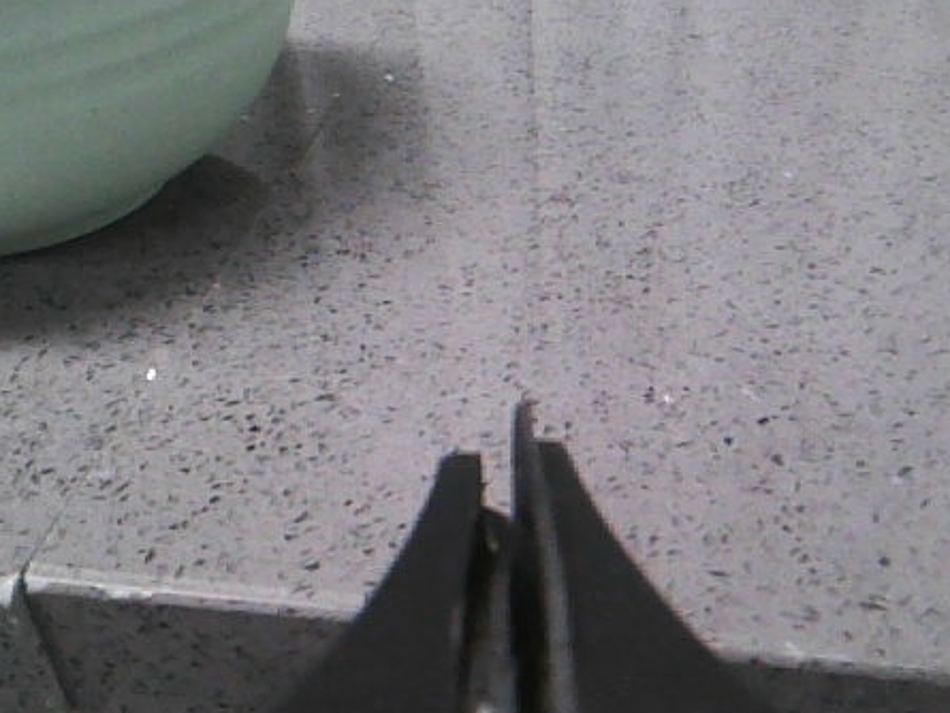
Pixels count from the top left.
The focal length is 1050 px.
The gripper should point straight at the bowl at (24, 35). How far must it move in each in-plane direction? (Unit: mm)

left: 96mm; up: 35mm

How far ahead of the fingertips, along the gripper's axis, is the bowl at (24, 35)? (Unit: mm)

115mm

